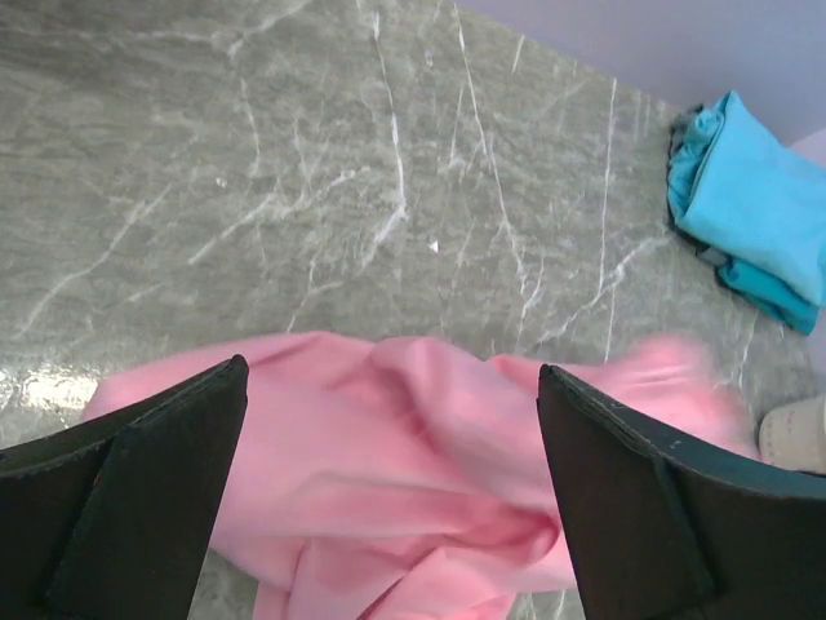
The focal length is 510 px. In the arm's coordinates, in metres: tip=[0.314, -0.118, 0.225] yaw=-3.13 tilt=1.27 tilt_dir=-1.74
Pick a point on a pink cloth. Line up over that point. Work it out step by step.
Pink cloth: at (389, 496)
Where the gripper would land: (252, 432)
Offset right in the picture ≈ 0.093 m
Offset up in the picture ≈ -0.036 m
Picture right, in the arm's axes = (cos(yaw), sin(yaw)) = (cos(-3.13), sin(-3.13)) = (-1.000, -0.012)
Picture up, in the arm's axes = (-sin(yaw), cos(yaw)) = (0.012, -1.000)
Move = offset right * picture right + offset up * picture up = 0.093 * (-1.000, -0.012) + (-0.036) * (0.012, -1.000) = (-0.093, 0.035) m
Target = tip + move = (0.314, -0.118) + (-0.093, 0.035) = (0.221, -0.083) m
Distance to move = sqrt((-0.093)^2 + 0.035^2) = 0.099 m
Lined up to begin with (within 0.02 m)? 0.099 >= 0.02, so no
